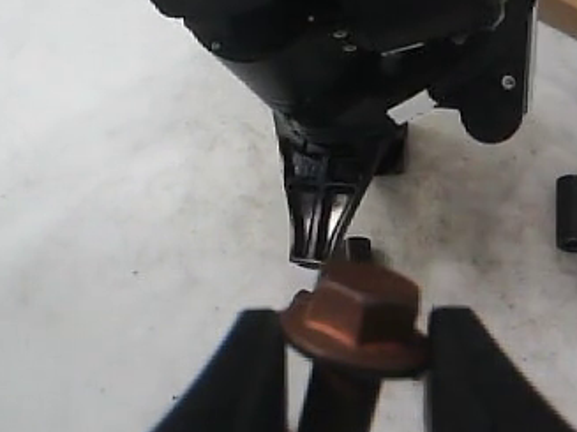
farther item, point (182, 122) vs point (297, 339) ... point (182, 122)
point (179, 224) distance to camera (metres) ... 0.509
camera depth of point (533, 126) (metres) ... 0.444
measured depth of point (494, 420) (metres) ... 0.087
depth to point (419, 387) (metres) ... 0.416
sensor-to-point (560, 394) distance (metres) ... 0.390
